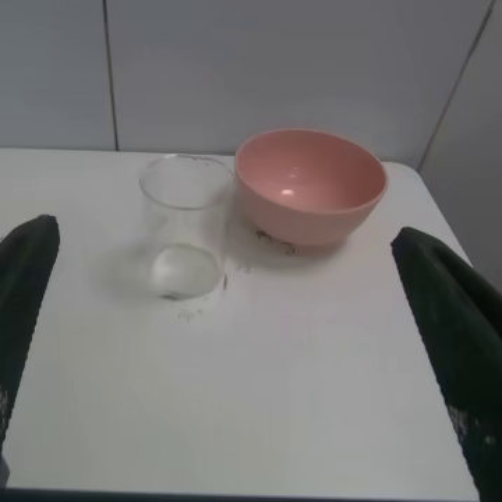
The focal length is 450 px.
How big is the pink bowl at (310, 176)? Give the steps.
True size ≈ 13.8 cm
Opposite edges: (240, 187), (385, 187)
Size in the image = 385 − 240 = 145 px
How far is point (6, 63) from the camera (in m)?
0.516
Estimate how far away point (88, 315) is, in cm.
39.7
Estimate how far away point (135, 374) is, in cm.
35.6
